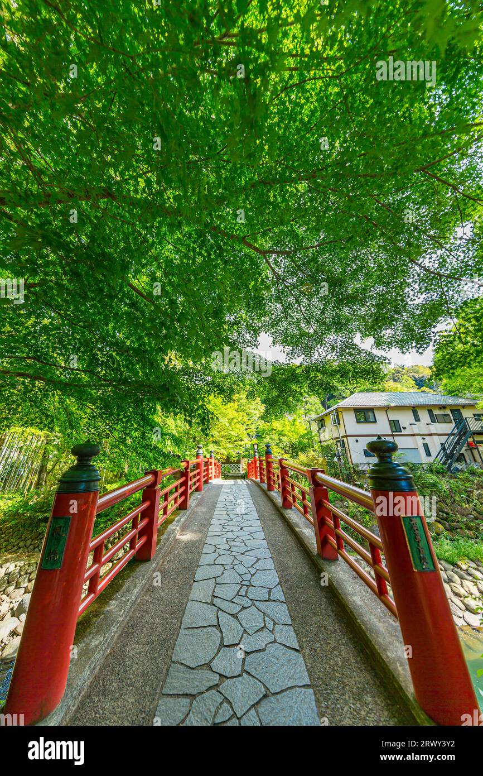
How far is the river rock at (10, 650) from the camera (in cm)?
333.0
